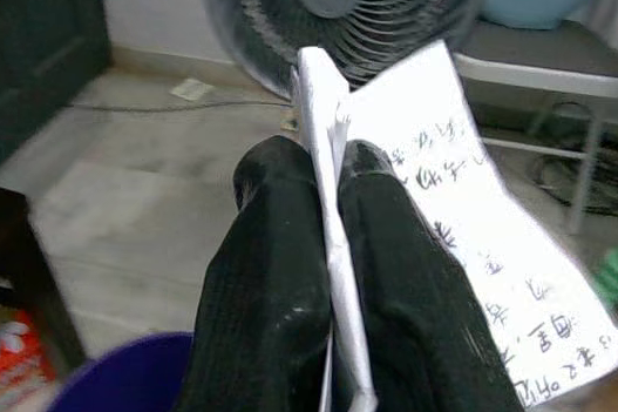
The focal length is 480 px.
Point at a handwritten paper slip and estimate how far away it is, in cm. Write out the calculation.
Position in the image: (557, 338)
Edges: (384, 72), (578, 386)
Span in the image = √((578 − 384)² + (386 − 72)²) = 369 px
True span ≈ 7.8 cm
Distance = focal length × true span ÷ span in the image = 480 × 7.8 ÷ 369 = 10.1 cm
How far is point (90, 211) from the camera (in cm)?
107.3
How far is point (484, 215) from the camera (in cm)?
11.4
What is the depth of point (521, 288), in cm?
10.6
